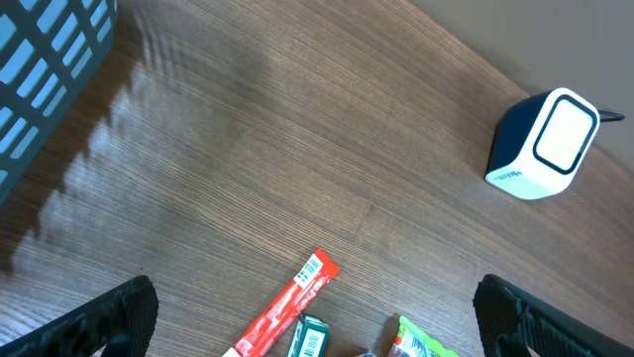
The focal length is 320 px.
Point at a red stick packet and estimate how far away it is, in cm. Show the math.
Position in the image: (320, 269)
Edges: (272, 302), (293, 321)
Size in the image = √((293 - 272)² + (321 - 302)²) = 28 px
True size ≈ 2.7 cm
Depth = focal length × true size / size in the image = 320 × 2.7 / 28 = 30.9 cm
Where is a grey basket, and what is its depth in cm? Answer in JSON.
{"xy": [55, 31], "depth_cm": 19.9}
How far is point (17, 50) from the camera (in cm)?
17.6
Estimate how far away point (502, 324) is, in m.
0.083
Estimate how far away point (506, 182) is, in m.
0.422
